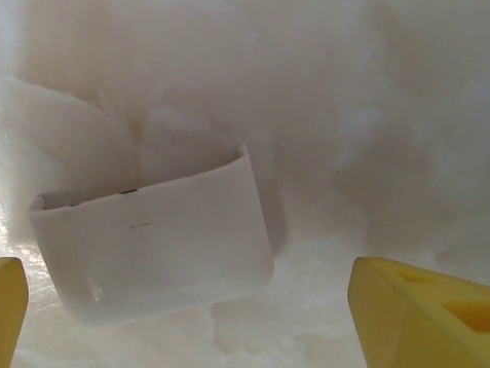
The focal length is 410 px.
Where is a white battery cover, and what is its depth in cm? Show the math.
Pixel: (156, 246)
Edges: (47, 267), (263, 217)
Apparent size = sqrt((263 - 47)^2 + (267 - 217)^2) = 222 px
Real size: about 5.3 cm
Depth = focal length * real size / apparent size = 410 * 5.3 / 222 = 9.8 cm
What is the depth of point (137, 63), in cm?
9.3
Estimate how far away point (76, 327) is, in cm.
11.2
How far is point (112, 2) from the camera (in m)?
0.09
